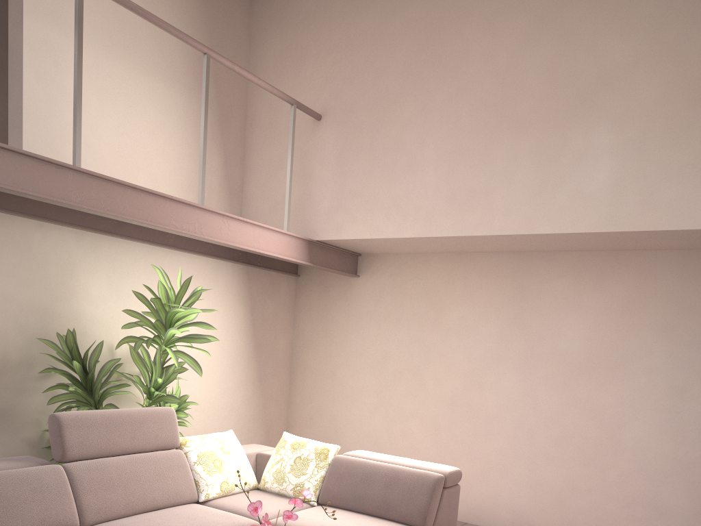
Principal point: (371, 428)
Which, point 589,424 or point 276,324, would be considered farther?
point 276,324

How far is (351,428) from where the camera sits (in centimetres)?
582

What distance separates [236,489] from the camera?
402cm

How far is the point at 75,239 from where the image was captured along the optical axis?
4093 millimetres

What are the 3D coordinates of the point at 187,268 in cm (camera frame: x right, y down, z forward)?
(-146, -127, 490)

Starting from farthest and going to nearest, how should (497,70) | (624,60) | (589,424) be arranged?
(589,424), (497,70), (624,60)

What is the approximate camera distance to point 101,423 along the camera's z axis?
3403 millimetres

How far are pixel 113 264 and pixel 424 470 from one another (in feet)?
8.61

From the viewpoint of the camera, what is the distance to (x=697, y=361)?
4268 mm

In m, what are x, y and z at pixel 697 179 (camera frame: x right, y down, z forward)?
(1.89, -1.44, 3.60)

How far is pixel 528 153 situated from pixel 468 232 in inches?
24.4

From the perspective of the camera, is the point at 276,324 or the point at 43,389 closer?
the point at 43,389

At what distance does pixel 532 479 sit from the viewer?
494cm

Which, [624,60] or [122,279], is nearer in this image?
[624,60]

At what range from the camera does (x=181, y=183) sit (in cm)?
487

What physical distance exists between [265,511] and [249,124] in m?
3.54

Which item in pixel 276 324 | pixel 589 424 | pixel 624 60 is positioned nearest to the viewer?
pixel 624 60

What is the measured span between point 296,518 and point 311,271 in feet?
13.5

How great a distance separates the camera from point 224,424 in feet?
18.0

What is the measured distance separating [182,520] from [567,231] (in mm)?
2963

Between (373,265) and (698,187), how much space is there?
2.72 metres

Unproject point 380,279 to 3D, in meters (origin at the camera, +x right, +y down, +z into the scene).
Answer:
(0.08, -1.34, 5.54)

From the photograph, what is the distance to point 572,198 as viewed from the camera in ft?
13.0
